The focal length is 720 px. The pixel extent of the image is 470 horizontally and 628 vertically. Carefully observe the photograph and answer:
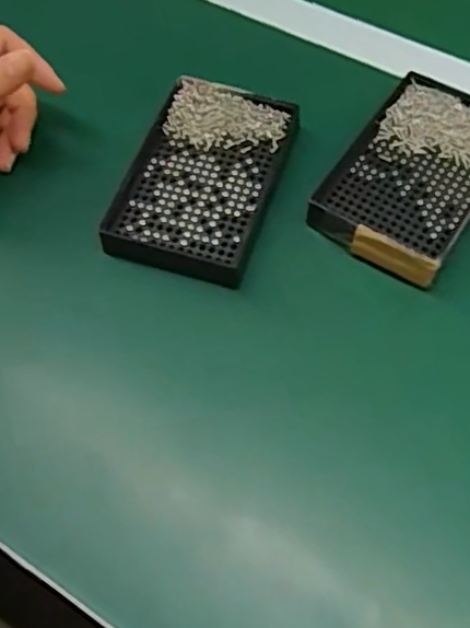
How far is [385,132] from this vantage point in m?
0.468

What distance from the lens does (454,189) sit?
445mm

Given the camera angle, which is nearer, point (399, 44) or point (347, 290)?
point (347, 290)

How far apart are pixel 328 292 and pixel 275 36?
243mm

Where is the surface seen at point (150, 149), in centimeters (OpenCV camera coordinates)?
(-5.6, -11.0, 47.3)

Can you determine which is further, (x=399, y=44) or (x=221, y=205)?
(x=399, y=44)

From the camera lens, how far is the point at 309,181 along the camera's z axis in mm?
441

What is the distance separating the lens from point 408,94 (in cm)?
47.7

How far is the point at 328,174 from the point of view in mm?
445

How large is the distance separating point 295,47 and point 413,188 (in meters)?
0.175

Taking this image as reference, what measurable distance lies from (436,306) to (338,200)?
0.091m

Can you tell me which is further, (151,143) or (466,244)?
(151,143)

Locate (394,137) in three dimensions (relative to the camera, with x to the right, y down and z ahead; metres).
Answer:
(0.106, -0.117, 0.467)

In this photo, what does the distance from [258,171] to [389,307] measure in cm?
12.3

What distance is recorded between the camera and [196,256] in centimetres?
42.9

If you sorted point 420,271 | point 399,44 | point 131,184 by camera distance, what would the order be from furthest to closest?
point 399,44 > point 131,184 > point 420,271

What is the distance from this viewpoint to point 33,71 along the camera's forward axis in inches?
16.87

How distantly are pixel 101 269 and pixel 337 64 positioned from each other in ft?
0.802

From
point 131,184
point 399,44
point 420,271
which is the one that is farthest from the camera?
point 399,44

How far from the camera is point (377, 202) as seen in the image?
1.468 ft

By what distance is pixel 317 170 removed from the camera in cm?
44.3

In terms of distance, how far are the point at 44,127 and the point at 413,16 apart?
1.598 feet

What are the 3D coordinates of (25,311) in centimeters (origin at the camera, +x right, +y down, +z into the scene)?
(-14.1, -0.3, 49.0)
